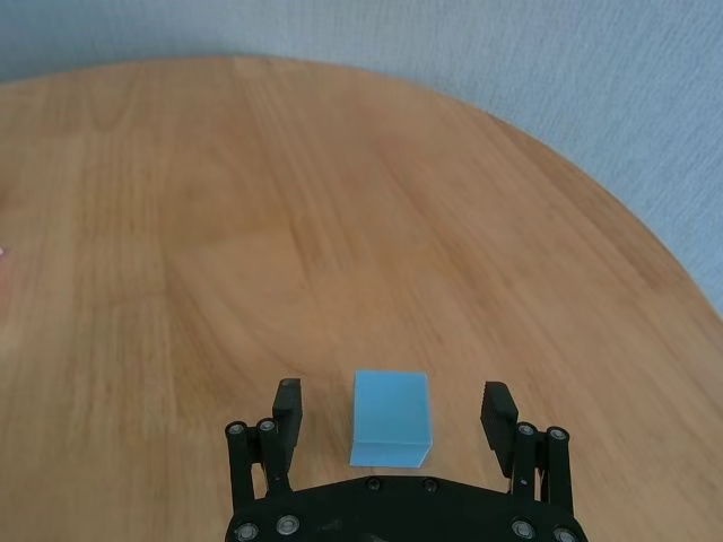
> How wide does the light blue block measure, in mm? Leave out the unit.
30
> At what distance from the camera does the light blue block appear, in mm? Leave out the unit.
172
